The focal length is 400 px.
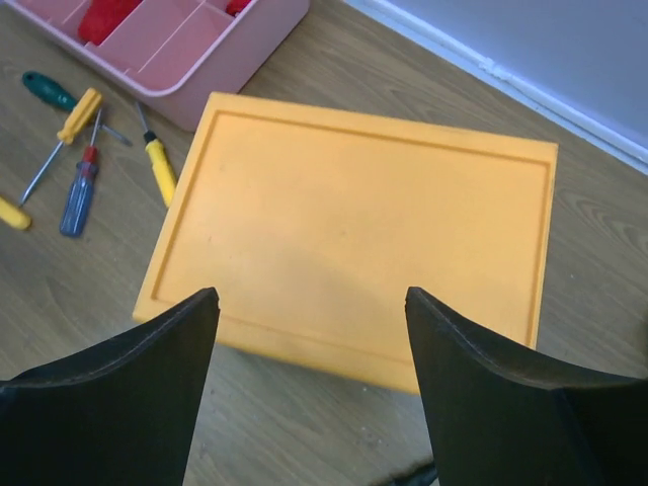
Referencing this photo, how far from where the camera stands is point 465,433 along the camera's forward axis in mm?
88

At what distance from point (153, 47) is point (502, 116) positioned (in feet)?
1.301

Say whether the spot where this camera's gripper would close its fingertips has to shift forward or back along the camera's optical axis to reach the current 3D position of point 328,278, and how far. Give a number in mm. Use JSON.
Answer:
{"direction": "forward", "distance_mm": 86}

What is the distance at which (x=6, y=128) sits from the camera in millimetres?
474

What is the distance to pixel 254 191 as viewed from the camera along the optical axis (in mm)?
255

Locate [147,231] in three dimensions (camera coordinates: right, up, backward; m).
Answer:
(-0.189, 0.015, -0.417)

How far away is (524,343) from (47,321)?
43.8 cm

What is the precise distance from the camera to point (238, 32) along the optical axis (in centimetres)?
38.1

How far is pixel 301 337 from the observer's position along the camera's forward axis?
22.8 cm

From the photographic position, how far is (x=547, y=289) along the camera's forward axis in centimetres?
35.7

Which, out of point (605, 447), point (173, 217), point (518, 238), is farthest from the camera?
point (173, 217)

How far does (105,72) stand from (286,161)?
28.2 centimetres

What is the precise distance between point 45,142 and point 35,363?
253mm

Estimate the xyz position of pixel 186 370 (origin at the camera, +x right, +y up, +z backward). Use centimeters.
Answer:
(-4.2, -3.7, -11.8)

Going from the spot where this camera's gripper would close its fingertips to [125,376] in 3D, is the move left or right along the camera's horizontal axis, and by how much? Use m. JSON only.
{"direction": "left", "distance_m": 0.036}

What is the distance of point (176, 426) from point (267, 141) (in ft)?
0.638

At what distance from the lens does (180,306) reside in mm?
125

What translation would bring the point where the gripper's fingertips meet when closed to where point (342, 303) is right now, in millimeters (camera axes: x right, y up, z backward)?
(15, -14, -82)

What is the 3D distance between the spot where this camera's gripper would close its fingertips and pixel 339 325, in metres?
0.084

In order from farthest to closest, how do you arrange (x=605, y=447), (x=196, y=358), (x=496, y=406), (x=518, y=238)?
1. (x=518, y=238)
2. (x=196, y=358)
3. (x=496, y=406)
4. (x=605, y=447)

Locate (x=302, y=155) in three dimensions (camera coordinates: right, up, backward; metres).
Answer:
(-0.016, 0.058, -0.257)

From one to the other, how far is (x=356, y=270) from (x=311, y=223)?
41mm

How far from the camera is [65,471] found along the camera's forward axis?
0.067 meters

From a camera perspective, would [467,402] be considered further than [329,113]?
No

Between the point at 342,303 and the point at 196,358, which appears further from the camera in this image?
the point at 342,303

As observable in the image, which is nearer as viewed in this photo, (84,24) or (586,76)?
(586,76)

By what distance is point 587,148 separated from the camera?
1.273 ft
